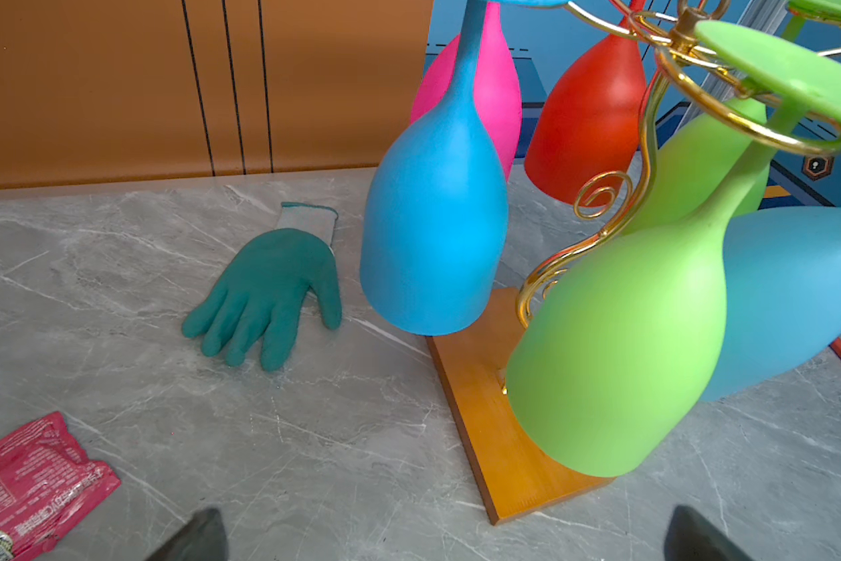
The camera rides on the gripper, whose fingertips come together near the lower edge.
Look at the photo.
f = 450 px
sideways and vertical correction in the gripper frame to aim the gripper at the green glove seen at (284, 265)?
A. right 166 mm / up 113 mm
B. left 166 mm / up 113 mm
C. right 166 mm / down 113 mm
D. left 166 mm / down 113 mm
D
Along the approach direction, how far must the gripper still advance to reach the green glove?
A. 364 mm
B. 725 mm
A
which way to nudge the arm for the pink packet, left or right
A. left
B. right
A
